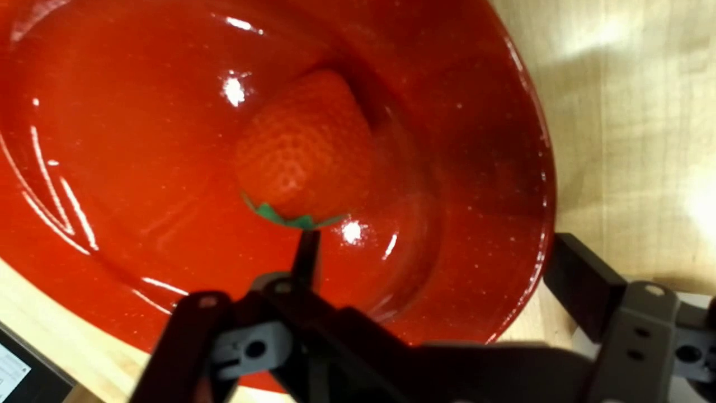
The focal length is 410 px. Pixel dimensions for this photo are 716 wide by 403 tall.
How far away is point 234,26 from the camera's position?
0.139 metres

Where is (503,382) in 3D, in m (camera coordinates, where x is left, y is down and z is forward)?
(-0.030, 0.037, 0.084)

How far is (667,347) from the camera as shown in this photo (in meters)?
0.086

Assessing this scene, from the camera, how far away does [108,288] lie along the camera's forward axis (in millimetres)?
230

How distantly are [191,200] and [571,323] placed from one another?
188 mm

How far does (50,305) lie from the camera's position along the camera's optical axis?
0.945 ft

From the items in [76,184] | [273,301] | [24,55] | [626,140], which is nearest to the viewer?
[273,301]

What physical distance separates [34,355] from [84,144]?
258.4 centimetres

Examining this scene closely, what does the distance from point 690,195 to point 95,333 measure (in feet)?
1.185

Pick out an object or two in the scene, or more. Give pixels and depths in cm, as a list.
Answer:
- small red strawberry-shaped ball [307, 151]: 12.6 cm

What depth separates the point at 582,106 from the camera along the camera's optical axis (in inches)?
5.26

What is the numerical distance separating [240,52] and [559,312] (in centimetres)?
17.7

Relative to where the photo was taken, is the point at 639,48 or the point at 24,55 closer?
the point at 639,48

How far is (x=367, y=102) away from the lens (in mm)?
141

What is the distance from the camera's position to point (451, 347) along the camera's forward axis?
94 millimetres

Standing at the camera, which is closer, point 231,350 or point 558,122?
point 231,350

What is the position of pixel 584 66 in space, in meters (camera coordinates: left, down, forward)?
(-0.069, -0.041, 0.126)

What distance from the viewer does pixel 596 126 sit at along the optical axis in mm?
137
